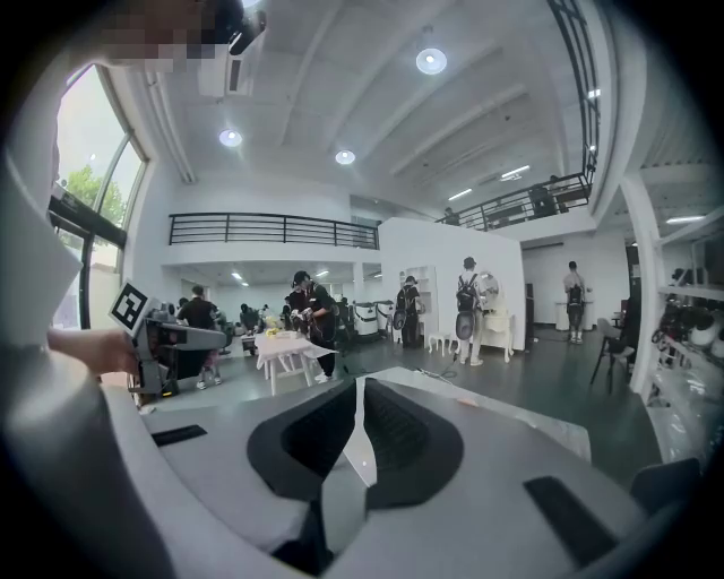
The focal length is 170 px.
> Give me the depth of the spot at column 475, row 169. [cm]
501.9 cm
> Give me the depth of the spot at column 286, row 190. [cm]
422.7 cm
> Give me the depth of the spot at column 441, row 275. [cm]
374.7 cm
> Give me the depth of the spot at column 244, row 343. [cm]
380.3 cm
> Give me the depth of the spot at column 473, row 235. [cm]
310.3 cm
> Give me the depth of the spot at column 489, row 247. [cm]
287.2 cm
